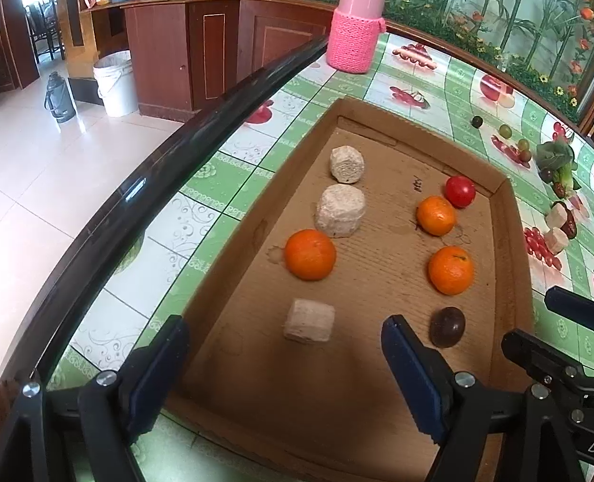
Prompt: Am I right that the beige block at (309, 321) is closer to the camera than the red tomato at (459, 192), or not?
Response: Yes.

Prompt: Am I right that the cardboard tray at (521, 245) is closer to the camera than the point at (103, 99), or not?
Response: Yes.

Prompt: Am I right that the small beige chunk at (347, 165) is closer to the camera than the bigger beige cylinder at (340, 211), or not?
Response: No.

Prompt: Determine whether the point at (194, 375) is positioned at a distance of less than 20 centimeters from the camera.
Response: Yes.

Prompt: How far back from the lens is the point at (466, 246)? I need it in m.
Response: 0.224 meters or so.

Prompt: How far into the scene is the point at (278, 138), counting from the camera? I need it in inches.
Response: Somewhere near 10.6 inches.

